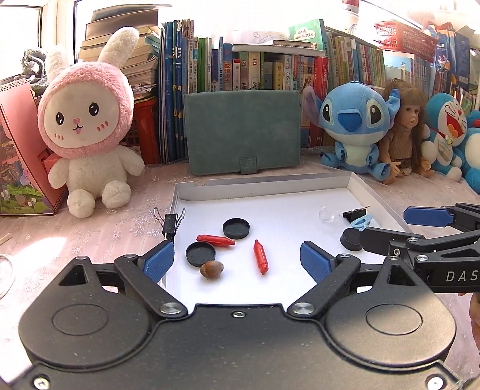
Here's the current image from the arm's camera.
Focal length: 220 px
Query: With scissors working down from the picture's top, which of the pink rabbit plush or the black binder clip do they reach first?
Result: the pink rabbit plush
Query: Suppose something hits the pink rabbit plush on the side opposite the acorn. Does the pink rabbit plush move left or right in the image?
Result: right
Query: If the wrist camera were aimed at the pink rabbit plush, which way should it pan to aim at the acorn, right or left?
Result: right
